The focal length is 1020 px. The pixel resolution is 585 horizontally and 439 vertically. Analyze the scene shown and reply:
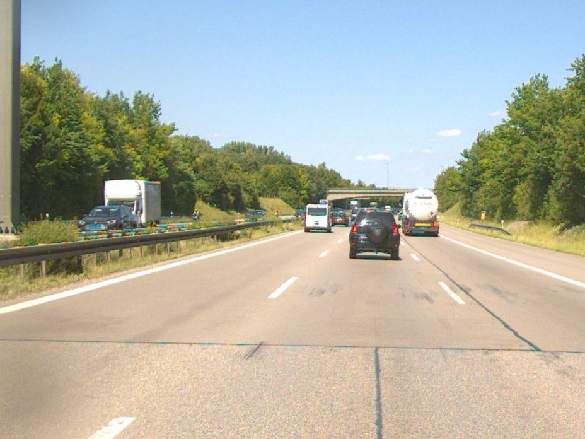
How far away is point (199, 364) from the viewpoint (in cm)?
1004

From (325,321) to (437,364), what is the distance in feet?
13.7

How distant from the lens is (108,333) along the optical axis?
40.6ft

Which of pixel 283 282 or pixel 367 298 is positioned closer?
pixel 367 298

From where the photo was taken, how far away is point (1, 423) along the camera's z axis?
7.32 metres

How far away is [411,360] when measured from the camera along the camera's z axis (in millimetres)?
10332

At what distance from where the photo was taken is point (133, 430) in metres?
7.09

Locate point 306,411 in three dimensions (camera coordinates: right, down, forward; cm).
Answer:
(11, 138, 768)

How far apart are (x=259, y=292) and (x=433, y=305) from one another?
3.57 meters

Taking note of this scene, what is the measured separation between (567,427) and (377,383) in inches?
88.3

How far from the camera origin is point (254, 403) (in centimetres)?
805

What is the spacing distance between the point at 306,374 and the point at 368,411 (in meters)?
1.83

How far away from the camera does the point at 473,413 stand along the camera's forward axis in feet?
25.0

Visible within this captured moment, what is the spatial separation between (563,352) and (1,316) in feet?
25.1

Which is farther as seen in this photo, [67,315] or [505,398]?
[67,315]

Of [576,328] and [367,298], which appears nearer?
[576,328]

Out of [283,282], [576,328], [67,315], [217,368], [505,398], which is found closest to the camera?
[505,398]

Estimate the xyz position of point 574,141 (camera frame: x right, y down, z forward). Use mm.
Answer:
(17645, -4649, 62424)

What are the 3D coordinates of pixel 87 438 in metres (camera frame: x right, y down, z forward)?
(-1.33, 1.36, 6.81)

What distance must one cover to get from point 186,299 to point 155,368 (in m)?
7.26

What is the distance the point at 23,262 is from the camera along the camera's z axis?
2006 cm

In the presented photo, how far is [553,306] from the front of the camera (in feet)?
56.8

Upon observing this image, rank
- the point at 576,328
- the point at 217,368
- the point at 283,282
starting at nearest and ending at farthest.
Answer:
the point at 217,368 → the point at 576,328 → the point at 283,282
